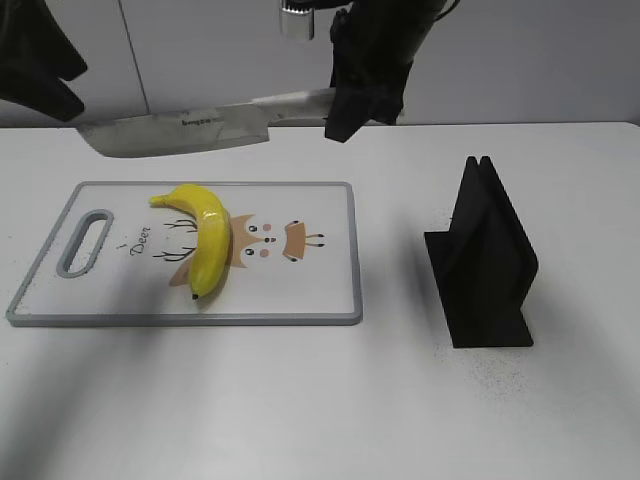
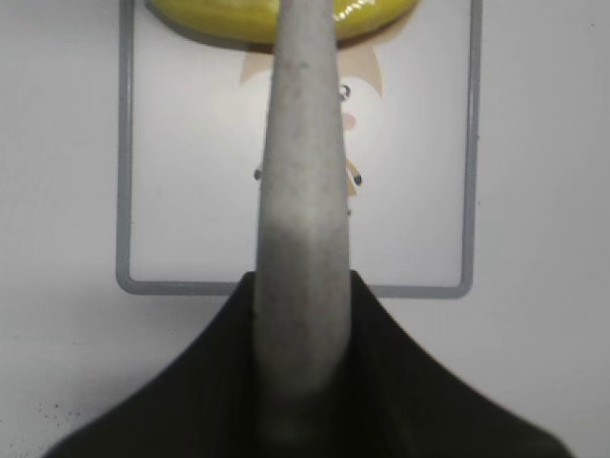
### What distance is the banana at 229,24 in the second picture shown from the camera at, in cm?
About 25.5cm.

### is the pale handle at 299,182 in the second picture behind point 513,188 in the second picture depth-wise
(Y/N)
N.

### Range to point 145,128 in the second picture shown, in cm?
About 28.0cm.

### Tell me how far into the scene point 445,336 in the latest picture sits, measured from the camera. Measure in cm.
About 30.5cm.

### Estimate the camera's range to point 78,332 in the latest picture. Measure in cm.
About 28.2cm.

